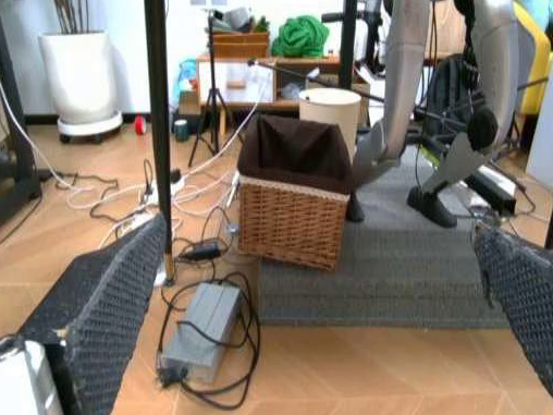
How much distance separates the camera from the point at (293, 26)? I'd say 218 cm.
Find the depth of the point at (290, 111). It's 228 cm away.
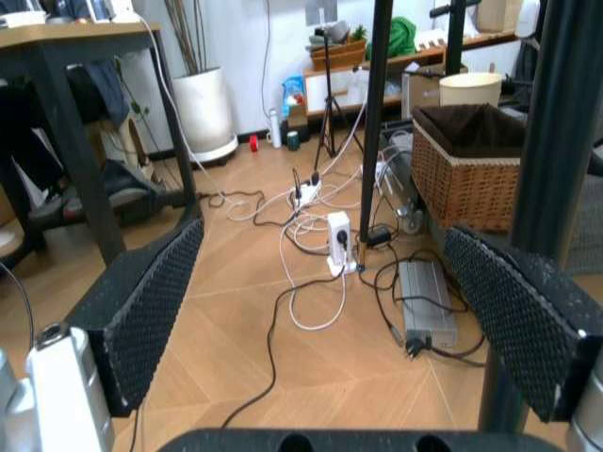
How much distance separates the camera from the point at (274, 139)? I'd say 231 cm.
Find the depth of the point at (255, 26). It's 227 cm away.
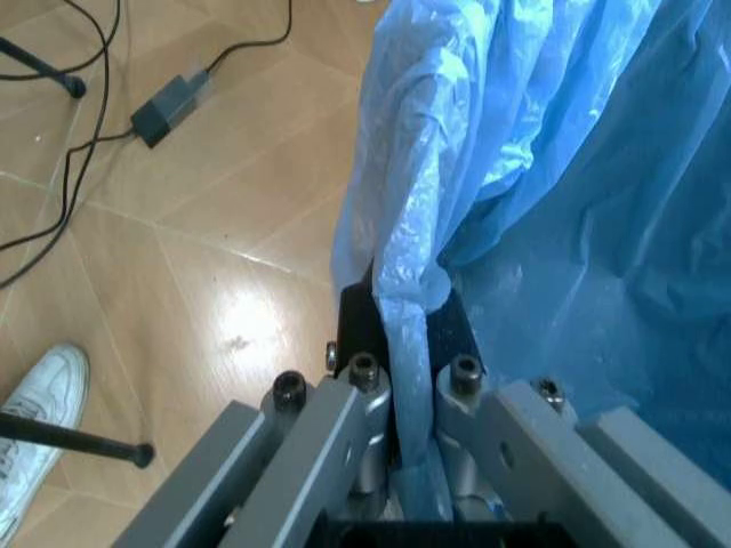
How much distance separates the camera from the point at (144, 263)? I'd say 73 cm.
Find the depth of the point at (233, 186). It's 79 cm away.
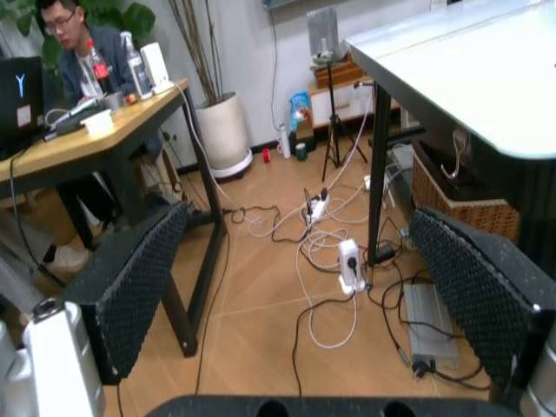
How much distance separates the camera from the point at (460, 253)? I'd say 8 cm.
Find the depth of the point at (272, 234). It's 165 cm away.
